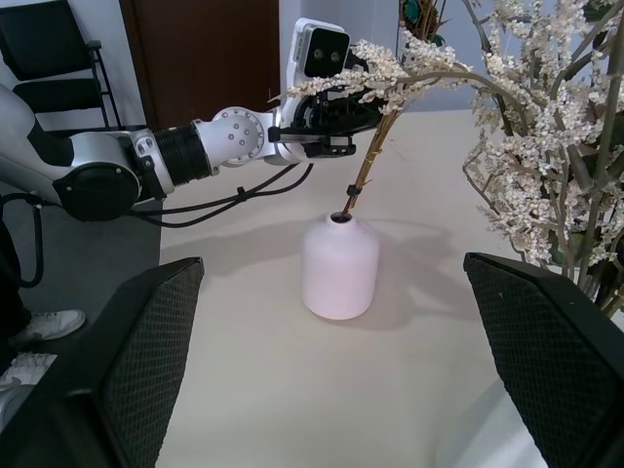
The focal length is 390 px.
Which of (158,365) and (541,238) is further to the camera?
(541,238)

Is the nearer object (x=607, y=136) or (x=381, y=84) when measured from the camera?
(x=607, y=136)

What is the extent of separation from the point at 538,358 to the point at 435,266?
1.305ft

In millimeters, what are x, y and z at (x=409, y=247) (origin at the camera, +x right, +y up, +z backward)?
(133, -20, -479)

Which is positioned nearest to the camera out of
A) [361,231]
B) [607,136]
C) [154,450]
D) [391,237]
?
[154,450]

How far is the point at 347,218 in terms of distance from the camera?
356 millimetres

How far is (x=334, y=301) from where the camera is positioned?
14.45 inches

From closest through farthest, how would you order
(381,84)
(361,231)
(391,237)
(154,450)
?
(154,450) → (381,84) → (361,231) → (391,237)

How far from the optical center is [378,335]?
0.37 m

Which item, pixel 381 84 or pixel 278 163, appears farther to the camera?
pixel 278 163

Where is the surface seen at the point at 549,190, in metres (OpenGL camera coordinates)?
(0.109, 0.018, -0.166)

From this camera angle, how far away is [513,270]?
8.3 cm

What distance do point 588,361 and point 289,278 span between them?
37.6cm

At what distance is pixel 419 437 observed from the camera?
0.29 m

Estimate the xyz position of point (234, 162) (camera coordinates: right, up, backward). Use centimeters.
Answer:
(-7.1, 7.1, -40.0)

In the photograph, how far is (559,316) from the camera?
0.219 ft

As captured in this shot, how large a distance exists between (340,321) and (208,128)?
0.763 feet

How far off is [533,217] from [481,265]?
10.4cm

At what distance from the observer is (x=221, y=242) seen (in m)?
0.47

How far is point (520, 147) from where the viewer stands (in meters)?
0.17

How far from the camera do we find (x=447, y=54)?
180 millimetres

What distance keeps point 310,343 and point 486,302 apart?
0.28 m

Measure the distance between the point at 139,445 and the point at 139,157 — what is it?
0.34 m
